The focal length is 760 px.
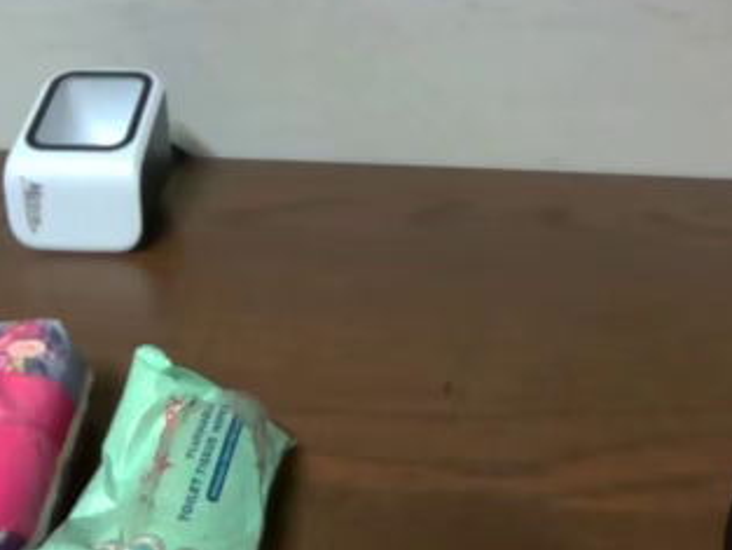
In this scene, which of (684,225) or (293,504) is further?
(684,225)

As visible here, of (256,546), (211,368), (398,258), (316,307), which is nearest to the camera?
(256,546)

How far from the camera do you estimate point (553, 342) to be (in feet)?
1.318

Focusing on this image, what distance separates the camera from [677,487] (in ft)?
1.041

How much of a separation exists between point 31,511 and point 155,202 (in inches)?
11.39

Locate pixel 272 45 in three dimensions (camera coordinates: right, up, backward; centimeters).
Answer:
(-6.9, 16.9, -55.6)

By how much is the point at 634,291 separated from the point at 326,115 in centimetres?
26.4

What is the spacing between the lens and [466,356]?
391 millimetres

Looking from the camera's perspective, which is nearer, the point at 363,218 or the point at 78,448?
the point at 78,448

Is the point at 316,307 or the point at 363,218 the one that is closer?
the point at 316,307

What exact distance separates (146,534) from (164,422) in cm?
5.1

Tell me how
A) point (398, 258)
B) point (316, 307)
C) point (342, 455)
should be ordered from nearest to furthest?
point (342, 455), point (316, 307), point (398, 258)

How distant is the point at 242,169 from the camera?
1.917 ft

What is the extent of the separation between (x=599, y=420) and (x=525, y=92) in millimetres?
288

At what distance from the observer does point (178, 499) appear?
25.7 centimetres

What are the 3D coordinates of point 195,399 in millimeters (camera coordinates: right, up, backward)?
(-67, -49, -295)

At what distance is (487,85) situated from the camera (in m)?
0.559

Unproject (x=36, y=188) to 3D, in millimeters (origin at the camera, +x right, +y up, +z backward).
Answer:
(-202, 53, -454)

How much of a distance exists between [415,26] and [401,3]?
19 millimetres

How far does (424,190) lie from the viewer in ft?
1.831

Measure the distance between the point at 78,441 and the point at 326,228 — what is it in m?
0.244

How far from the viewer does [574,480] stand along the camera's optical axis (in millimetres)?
320

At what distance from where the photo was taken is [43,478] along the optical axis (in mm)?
261
